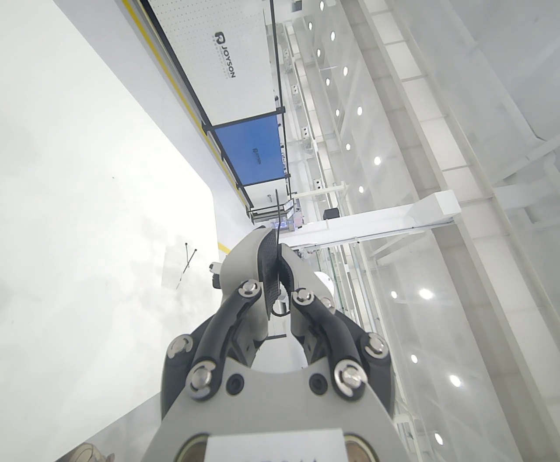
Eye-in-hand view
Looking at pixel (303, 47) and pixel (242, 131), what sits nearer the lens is pixel (242, 131).
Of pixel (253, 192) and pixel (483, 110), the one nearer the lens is pixel (483, 110).
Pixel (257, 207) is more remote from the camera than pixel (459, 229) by 2.22 m.
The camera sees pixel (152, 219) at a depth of 0.42 m.
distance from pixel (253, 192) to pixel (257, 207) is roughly 0.64 m
